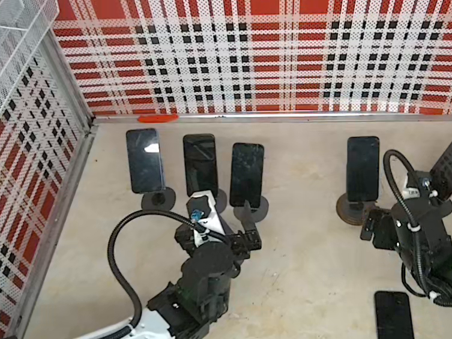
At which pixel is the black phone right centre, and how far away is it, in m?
(356, 147), 0.938 m
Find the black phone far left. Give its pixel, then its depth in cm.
(139, 140), 99.4 cm
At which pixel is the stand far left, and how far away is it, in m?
(155, 203), 1.052 m
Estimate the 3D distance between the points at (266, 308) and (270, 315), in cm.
1.7
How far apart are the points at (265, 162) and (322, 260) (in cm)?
24.8
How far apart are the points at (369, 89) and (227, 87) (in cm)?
39.8
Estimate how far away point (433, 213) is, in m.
0.620
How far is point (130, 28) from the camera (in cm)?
105.3
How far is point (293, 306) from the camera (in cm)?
89.9
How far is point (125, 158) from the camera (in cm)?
99.2
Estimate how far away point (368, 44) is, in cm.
111.3
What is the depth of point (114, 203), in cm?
106.0
